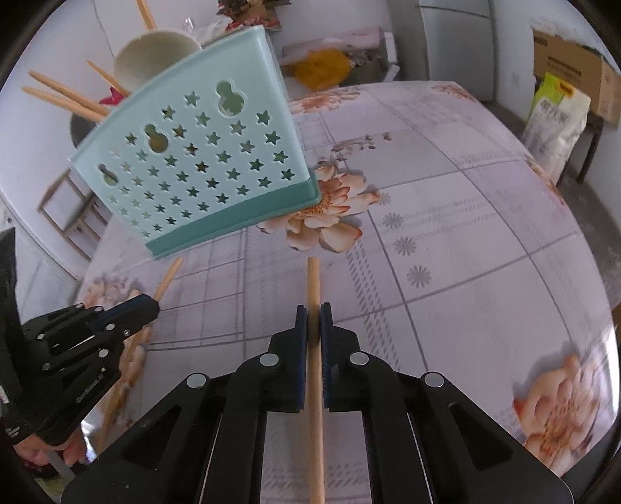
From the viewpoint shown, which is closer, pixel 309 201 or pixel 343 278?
pixel 343 278

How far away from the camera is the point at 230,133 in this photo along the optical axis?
136mm

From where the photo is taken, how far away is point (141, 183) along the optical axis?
0.479 feet

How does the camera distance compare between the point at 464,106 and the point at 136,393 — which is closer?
the point at 136,393

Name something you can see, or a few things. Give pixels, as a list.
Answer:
- fridge (454, 39)
- chair (66, 217)

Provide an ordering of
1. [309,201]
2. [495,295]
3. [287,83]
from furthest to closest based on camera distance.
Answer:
[287,83]
[309,201]
[495,295]

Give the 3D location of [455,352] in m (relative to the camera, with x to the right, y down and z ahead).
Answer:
(0.072, 0.051, 0.104)

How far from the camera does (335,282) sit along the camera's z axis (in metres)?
0.148

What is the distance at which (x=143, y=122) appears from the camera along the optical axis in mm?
110

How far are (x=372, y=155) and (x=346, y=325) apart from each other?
17.0 cm

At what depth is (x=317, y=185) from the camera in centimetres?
19.9

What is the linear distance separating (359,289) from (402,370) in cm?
5.4

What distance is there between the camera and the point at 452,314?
0.381 ft

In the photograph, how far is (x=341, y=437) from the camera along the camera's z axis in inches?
3.63

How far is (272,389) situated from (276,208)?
0.151m

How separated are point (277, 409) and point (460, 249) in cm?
14.1

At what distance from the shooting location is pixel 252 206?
0.187 meters

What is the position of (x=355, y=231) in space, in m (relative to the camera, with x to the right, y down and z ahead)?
(0.027, -0.017, 0.168)
